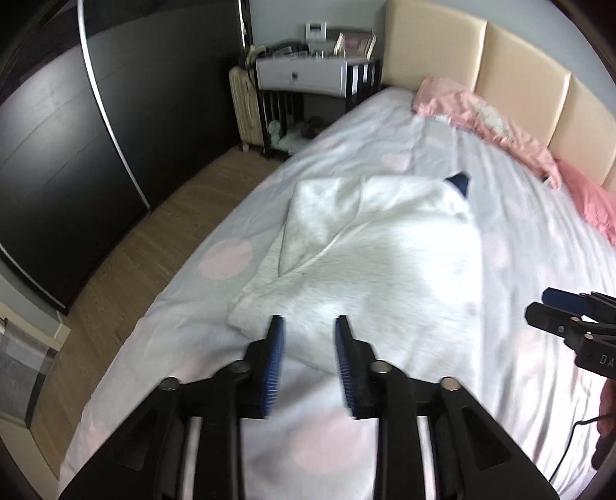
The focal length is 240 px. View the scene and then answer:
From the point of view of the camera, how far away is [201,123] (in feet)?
3.602

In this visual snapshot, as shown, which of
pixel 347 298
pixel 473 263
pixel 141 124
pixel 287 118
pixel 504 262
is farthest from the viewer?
pixel 287 118

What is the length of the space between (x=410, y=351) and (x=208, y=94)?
57.53 inches

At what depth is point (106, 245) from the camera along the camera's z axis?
2.977ft

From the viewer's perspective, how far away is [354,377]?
0.079m

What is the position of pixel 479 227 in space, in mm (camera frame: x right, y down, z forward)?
(322, -58, 359)

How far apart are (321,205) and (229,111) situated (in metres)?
1.329

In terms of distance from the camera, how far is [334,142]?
53.6cm

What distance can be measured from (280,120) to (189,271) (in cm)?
126.9

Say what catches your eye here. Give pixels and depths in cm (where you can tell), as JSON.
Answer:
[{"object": "nightstand", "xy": [304, 77], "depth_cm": 81.3}, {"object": "cream headboard", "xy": [481, 54]}, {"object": "bed", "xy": [347, 127], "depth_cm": 59.4}]

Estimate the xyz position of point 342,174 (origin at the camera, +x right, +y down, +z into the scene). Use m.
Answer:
(0.068, -0.166, 0.443)

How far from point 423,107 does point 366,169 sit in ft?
1.759

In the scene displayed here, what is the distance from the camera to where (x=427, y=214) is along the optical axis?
275 millimetres

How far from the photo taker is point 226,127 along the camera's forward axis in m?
1.271

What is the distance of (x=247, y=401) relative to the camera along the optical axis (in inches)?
2.39

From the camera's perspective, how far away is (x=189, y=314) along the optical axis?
0.864ft

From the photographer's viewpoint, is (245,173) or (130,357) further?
(245,173)

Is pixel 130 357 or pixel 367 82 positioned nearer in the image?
pixel 130 357
